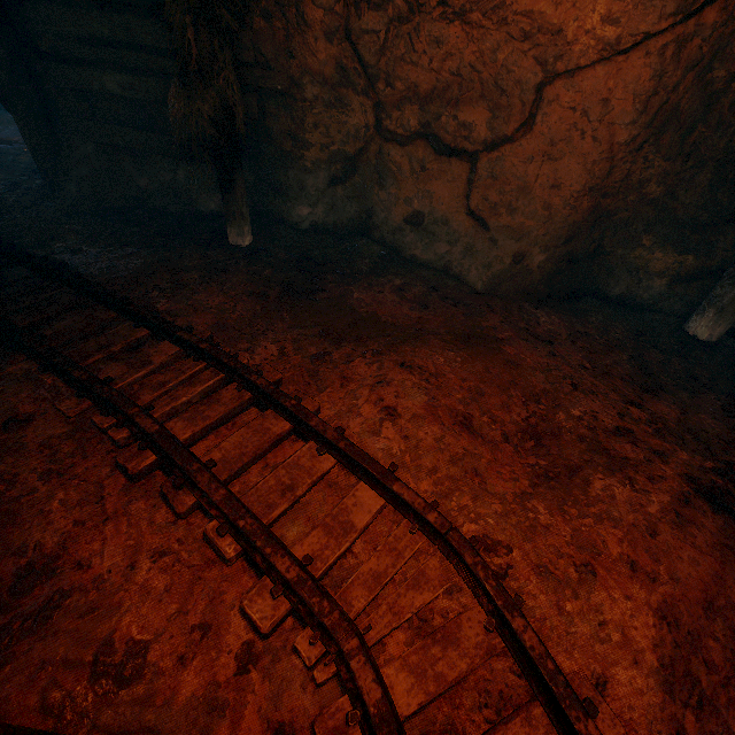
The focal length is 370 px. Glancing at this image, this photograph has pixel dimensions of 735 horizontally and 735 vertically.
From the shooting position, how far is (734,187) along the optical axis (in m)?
3.64

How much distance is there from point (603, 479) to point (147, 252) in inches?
190

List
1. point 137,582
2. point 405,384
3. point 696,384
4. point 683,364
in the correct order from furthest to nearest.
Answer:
1. point 683,364
2. point 696,384
3. point 405,384
4. point 137,582

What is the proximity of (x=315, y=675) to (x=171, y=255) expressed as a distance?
4112 millimetres

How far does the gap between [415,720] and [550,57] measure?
473 cm

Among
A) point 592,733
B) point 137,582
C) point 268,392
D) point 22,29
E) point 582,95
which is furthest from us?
point 22,29

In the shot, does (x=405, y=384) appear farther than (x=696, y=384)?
No

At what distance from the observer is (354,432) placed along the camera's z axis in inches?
99.9

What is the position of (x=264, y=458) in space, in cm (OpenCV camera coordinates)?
(-68, 60, 243)

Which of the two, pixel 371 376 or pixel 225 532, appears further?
pixel 371 376

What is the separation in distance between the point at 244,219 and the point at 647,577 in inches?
195

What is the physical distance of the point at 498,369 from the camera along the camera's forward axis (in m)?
3.07

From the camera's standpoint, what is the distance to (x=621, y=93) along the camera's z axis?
3.16 meters

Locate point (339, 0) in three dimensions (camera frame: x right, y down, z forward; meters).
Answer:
(-0.26, -3.34, 3.35)

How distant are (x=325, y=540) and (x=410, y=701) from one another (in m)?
0.75

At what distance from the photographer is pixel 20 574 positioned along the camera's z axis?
182cm

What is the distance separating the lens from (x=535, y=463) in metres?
2.55

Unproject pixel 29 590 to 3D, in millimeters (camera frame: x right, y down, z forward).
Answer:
(-1648, 1089, 1791)

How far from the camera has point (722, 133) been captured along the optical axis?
342cm

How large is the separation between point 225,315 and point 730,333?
5.58 m

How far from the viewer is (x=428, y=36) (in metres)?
3.40

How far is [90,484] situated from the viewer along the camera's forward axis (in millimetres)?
2160
